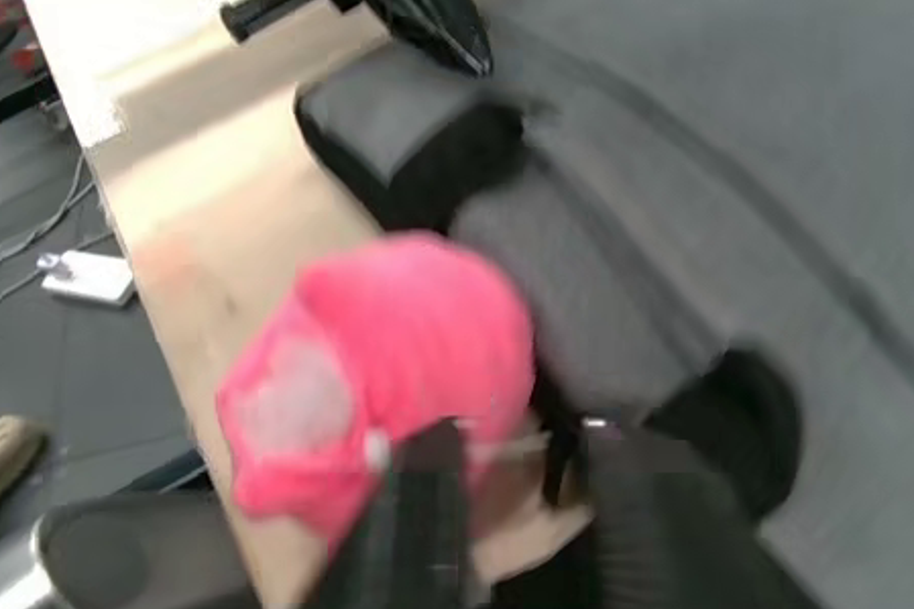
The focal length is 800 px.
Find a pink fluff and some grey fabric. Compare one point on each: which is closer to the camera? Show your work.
Pink fluff: pixel (424, 324), depth ≈ 19.6 cm
Grey fabric: pixel (821, 125), depth ≈ 25.7 cm
Compare the depths: 19.6 < 25.7
Closer: pink fluff
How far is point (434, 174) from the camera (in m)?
0.265
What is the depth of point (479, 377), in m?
0.201
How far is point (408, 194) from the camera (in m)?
0.268
